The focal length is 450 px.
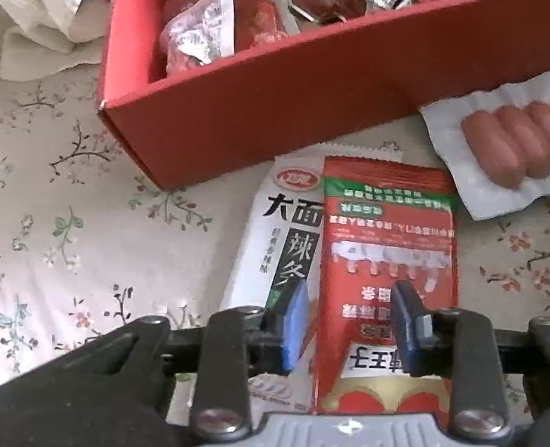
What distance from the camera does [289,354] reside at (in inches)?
3.99

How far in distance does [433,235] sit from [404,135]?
0.060m

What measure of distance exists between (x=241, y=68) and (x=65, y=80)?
19.4 centimetres

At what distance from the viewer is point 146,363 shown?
0.081 metres

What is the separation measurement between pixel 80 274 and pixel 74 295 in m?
0.012

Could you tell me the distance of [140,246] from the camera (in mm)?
219

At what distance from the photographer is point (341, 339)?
0.155m

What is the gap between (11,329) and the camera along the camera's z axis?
218 millimetres

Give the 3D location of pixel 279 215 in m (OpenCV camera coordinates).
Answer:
(0.002, -0.004, 0.197)

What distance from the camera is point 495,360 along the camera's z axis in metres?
0.074

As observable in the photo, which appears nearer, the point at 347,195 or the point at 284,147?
the point at 347,195

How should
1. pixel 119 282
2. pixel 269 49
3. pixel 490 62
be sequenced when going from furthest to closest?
1. pixel 119 282
2. pixel 490 62
3. pixel 269 49

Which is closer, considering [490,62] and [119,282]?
[490,62]

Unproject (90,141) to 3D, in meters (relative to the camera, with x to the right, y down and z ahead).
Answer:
(-0.116, -0.048, 0.256)

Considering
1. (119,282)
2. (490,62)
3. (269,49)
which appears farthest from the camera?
(119,282)

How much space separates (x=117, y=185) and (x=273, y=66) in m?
0.120

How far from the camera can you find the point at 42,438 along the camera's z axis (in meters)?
0.056

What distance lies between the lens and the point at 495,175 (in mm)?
180

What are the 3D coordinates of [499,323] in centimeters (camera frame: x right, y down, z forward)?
(9.2, 4.4, 16.6)

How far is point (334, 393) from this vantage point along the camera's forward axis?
14.5 cm

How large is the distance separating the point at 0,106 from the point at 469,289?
1.142 feet

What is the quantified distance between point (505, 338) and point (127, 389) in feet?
0.259

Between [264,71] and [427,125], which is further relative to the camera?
[427,125]
